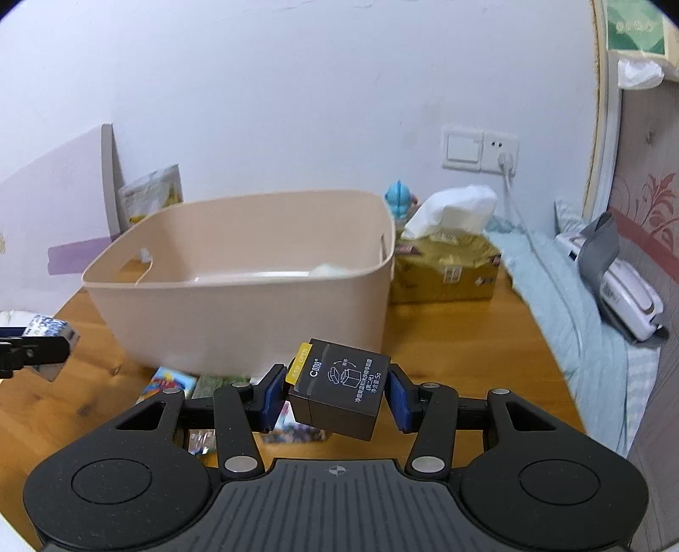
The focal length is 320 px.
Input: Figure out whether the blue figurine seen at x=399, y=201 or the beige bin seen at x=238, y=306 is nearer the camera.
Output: beige bin
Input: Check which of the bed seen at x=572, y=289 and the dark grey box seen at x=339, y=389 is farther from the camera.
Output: bed
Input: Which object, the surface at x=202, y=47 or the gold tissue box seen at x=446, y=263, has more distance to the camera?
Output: surface at x=202, y=47
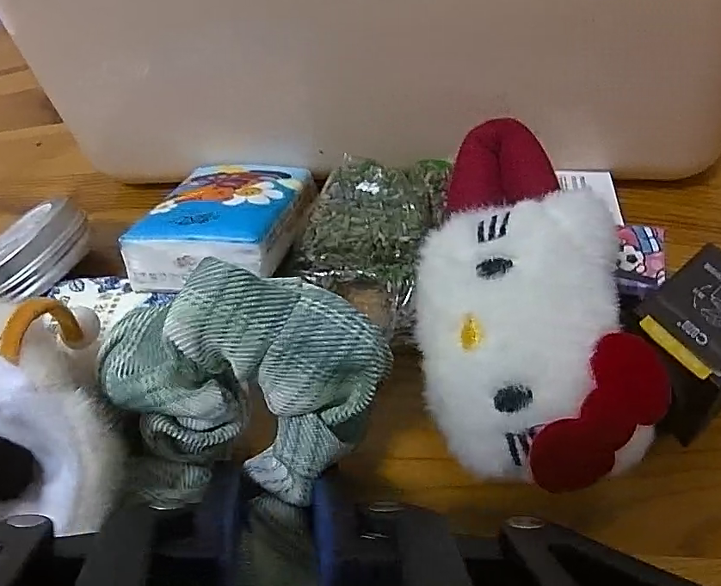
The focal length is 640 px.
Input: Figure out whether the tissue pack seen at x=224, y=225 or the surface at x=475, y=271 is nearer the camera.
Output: surface at x=475, y=271
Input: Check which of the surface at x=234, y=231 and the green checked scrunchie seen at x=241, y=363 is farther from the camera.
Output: surface at x=234, y=231
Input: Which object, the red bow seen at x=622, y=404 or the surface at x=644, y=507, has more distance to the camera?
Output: surface at x=644, y=507
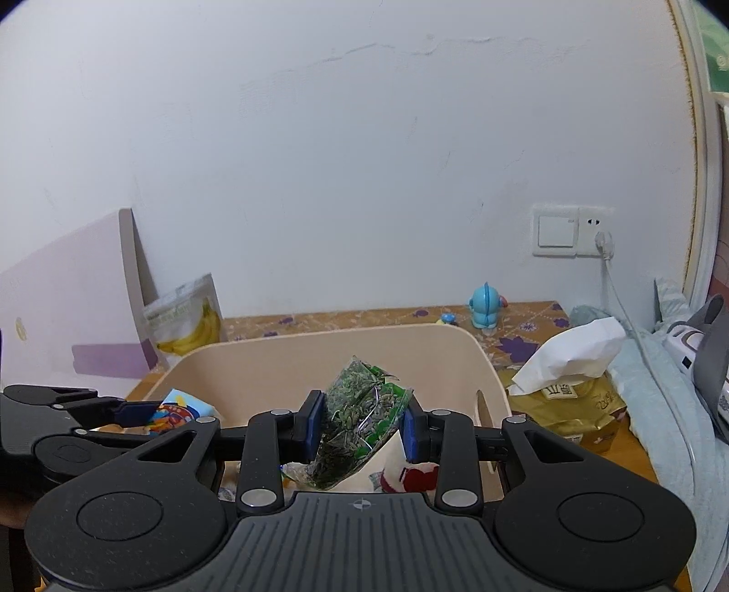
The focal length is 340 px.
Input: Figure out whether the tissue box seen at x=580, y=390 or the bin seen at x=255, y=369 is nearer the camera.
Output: tissue box
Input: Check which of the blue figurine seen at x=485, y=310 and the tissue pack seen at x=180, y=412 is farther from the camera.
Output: blue figurine
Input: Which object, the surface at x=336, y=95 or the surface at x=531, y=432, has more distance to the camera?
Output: surface at x=336, y=95
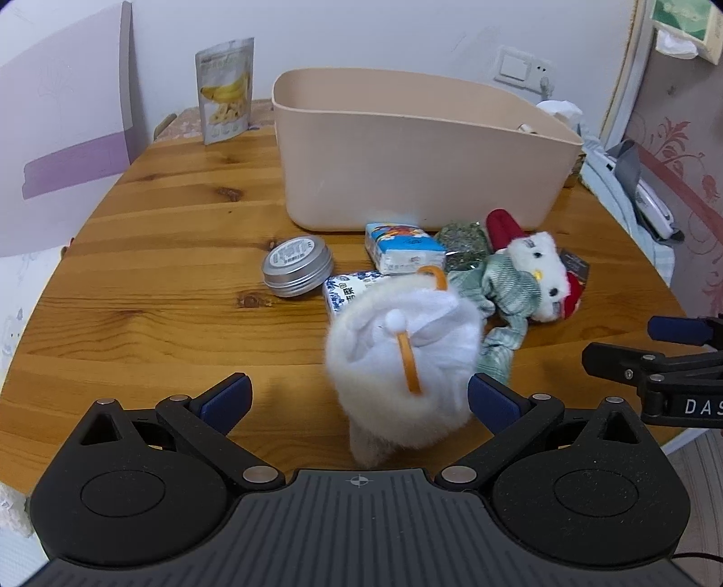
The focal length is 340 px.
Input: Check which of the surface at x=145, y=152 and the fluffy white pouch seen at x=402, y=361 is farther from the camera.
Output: surface at x=145, y=152
